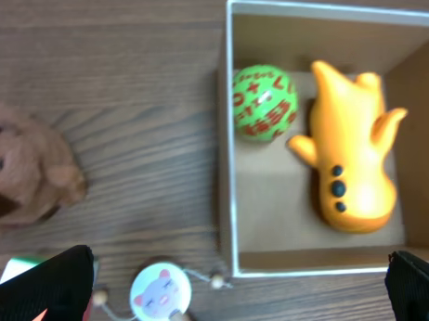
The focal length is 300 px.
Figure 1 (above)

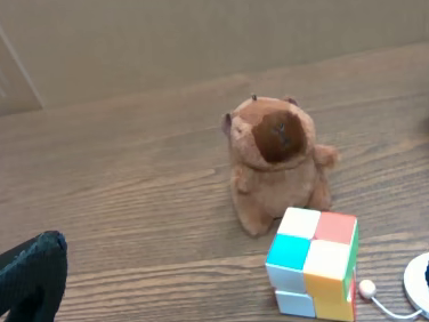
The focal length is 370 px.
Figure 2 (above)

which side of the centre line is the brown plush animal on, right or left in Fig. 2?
right
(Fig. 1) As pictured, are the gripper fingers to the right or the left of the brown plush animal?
right
